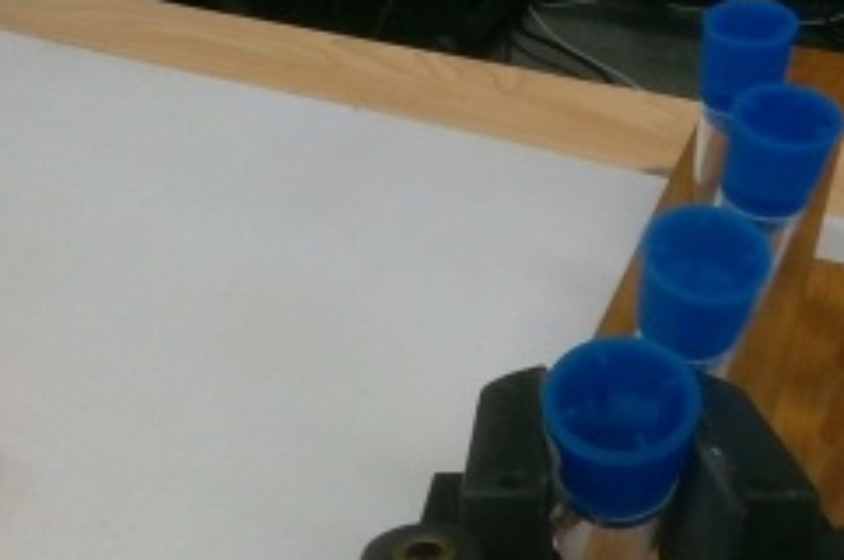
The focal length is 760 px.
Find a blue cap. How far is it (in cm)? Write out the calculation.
Position in the image: (621, 400)
Edges: (608, 341), (643, 516)
Size in the image = √((643 − 608)² + (516 − 341)²) = 178 px
Actual size ≈ 2.1 cm
Depth = focal length × actual size / size in the image = 760 × 2.1 / 178 = 9.0 cm
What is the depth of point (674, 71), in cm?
160.9
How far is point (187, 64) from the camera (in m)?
0.442
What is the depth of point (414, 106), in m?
0.401
